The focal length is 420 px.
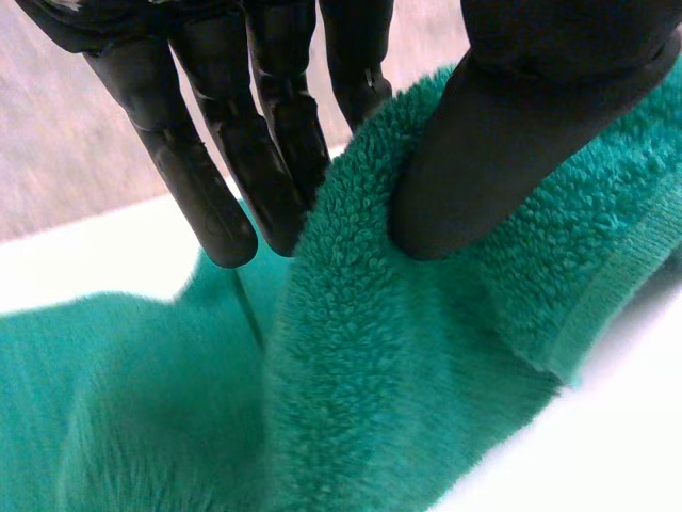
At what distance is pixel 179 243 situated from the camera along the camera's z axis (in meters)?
0.446

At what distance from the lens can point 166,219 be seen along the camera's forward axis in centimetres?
51.3

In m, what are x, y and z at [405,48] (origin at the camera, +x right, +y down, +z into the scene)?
(0.104, -0.347, 0.685)

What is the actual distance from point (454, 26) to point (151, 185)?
565 mm

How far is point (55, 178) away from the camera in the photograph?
0.508m

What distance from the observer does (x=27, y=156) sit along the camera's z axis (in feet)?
1.595

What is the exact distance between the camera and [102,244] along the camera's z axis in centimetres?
47.3

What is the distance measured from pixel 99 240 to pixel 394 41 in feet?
1.732

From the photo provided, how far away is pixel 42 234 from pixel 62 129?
13.2 centimetres

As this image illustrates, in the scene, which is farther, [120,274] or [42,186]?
[42,186]

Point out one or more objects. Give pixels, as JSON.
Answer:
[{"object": "towel", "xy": [373, 373]}]

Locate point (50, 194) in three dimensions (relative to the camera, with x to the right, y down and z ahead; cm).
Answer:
(-35.9, -8.0, 51.1)

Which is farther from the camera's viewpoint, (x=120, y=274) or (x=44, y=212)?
(x=44, y=212)

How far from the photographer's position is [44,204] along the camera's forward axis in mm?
511

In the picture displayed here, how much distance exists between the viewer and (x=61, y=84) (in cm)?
47.9

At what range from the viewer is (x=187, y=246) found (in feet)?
1.437

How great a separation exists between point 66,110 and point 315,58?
1.102 feet
